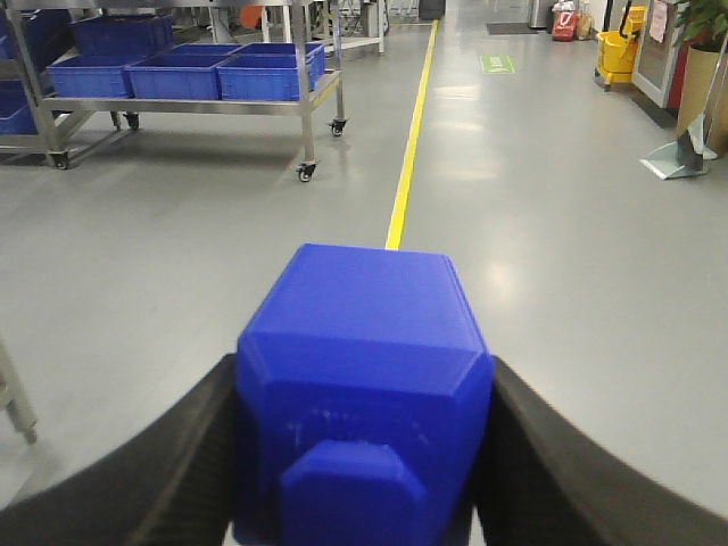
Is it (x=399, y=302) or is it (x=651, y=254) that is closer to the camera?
(x=399, y=302)

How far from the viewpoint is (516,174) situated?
282.9 centimetres

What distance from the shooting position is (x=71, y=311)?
75.60 inches

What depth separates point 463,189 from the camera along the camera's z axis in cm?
269.8

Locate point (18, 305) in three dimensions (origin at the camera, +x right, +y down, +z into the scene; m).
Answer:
(-1.190, 0.176, 1.955)

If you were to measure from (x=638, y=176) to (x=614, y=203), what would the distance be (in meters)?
0.355

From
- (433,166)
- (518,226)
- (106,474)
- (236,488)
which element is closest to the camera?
(106,474)

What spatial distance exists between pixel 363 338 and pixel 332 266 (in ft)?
0.142

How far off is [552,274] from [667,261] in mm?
440

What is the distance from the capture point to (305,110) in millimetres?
2655

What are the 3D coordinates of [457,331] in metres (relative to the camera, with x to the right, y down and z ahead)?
(0.017, 0.014, 0.103)

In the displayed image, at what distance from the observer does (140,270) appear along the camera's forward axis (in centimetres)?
213.5

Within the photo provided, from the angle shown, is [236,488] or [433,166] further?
[433,166]

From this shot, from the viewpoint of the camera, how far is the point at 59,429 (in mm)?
1463

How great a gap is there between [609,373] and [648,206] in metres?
1.179

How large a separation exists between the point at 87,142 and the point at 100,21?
28.68 inches

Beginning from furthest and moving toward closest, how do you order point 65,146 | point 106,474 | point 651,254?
point 65,146
point 651,254
point 106,474

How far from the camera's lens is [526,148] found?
10.306 ft

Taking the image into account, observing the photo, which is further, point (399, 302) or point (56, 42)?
point (56, 42)

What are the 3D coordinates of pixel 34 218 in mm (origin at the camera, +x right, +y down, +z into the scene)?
(-1483, -159, 2553)

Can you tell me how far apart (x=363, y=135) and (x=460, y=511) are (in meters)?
3.388

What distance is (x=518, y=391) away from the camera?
0.333ft

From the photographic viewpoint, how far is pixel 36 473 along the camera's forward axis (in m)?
1.344
